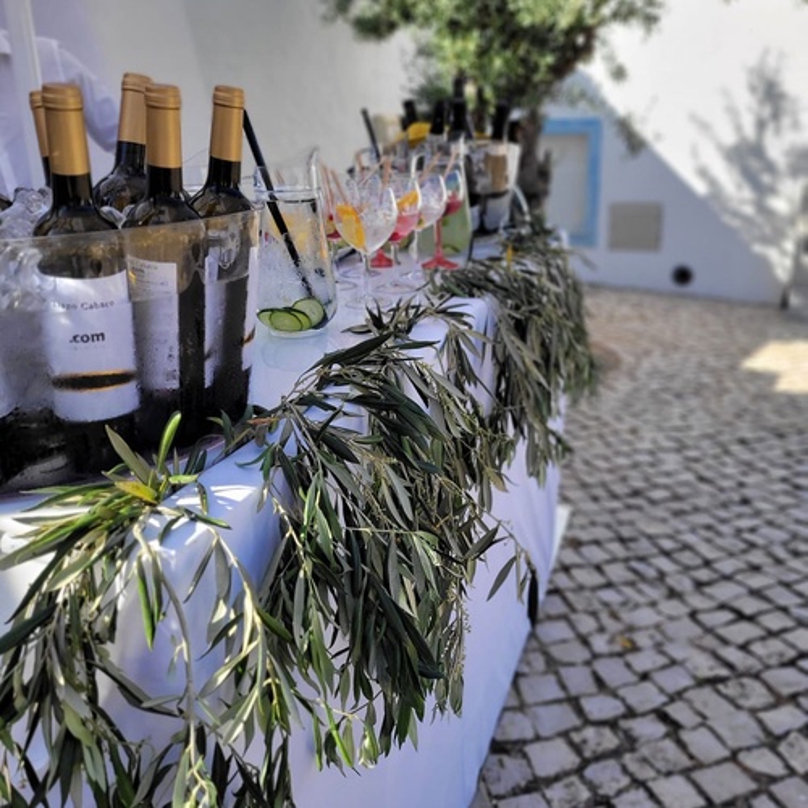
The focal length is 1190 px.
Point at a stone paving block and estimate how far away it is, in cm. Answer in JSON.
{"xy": [723, 782], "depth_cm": 165.0}
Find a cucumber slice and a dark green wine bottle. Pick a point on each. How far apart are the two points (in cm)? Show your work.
Cucumber slice: at (285, 319), depth ≈ 131.6 cm
Dark green wine bottle: at (83, 298), depth ≈ 99.7 cm
Gap across the image ≈ 13.8 cm
Depth gap = 131.6 - 99.7 = 31.9 cm
Distance = √(gap across the image² + depth gap²) = √(13.8² + 31.9²) = 34.8 cm
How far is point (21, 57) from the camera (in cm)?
162.3
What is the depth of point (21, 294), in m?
0.99
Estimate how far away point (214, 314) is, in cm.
108.8
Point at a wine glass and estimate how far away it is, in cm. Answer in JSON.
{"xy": [364, 222], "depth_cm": 143.7}
